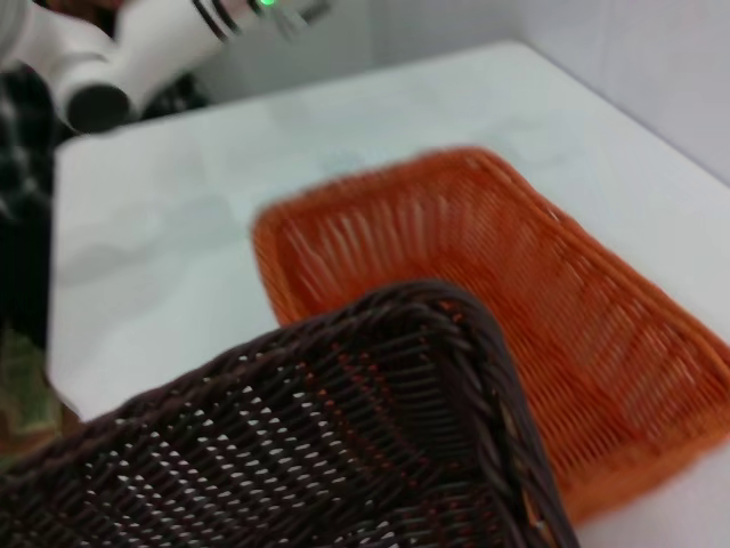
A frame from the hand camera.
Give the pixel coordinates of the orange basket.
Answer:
[593, 344]
